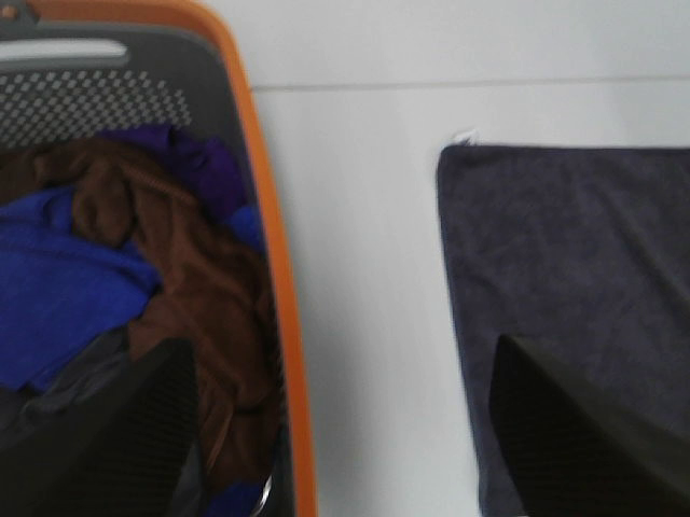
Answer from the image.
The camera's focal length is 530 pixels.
- gripper advance to level with the blue cloth near 70,290: 9.6 inches
- TCP approach offset of the brown cloth near 214,301: 9.3 inches
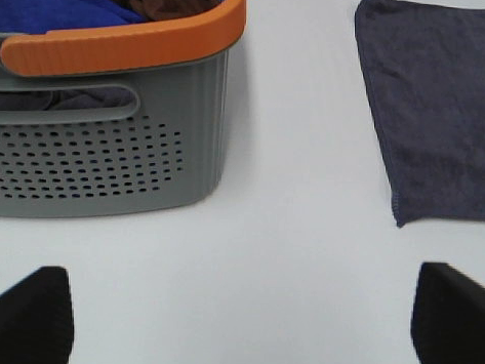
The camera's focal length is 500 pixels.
- gripper advance to level with the grey basket near 149,154: 9.9 inches
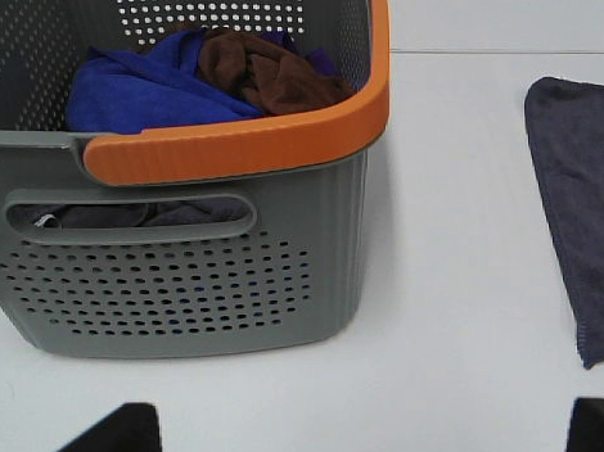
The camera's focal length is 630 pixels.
- gripper advance to level with the grey basket near 266,280: 9.7 inches
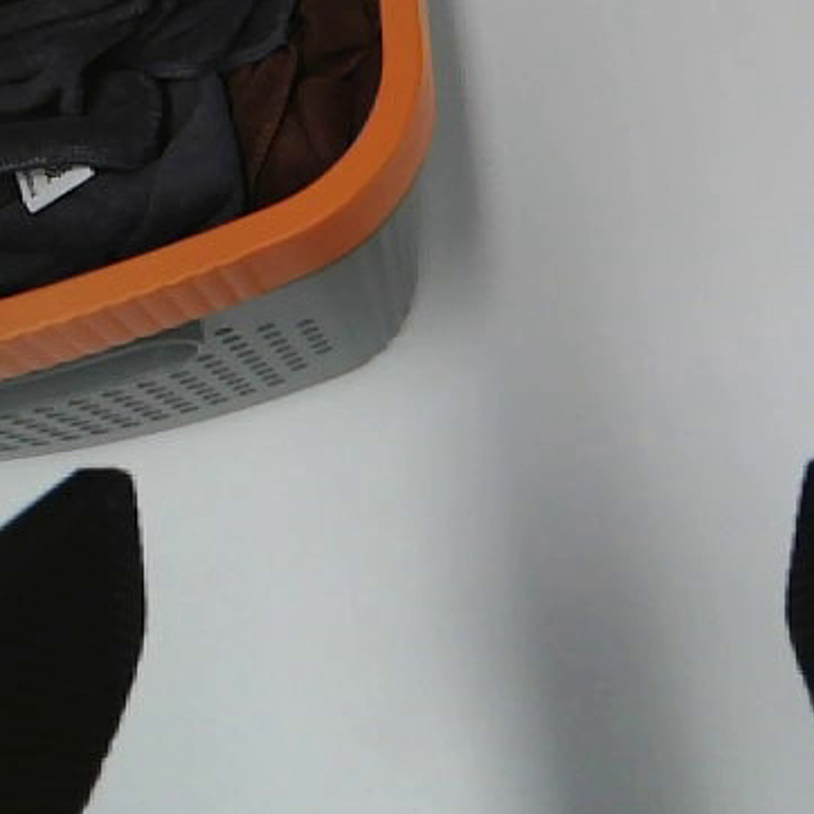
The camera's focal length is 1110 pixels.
- gripper advance to level with the small white tag near 41,187: 10.0 inches
